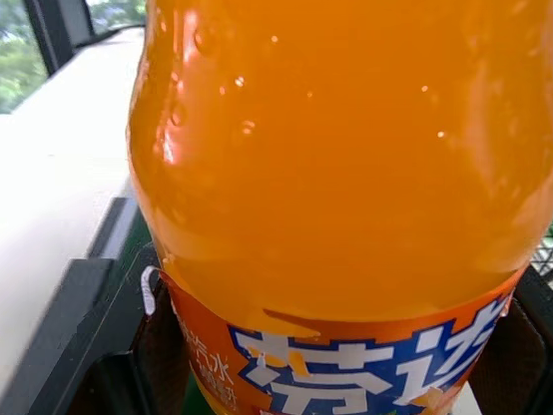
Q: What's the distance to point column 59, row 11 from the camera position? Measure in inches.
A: 30.7in
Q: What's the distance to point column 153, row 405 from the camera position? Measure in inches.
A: 2.6in
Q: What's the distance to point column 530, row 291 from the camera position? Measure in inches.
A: 2.6in
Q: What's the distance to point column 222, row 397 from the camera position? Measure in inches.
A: 2.6in
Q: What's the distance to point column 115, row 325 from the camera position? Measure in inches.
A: 2.5in
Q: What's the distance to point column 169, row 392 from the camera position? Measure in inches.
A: 2.8in
